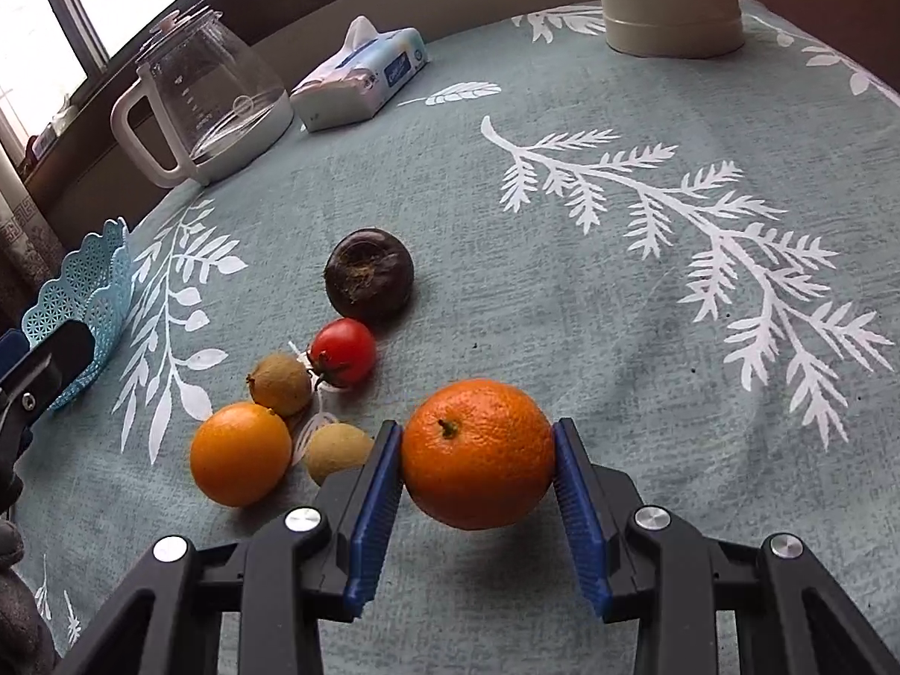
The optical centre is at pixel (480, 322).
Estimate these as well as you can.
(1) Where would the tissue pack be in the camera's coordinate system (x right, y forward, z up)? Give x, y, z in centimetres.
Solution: (-9.8, 37.0, 22.8)
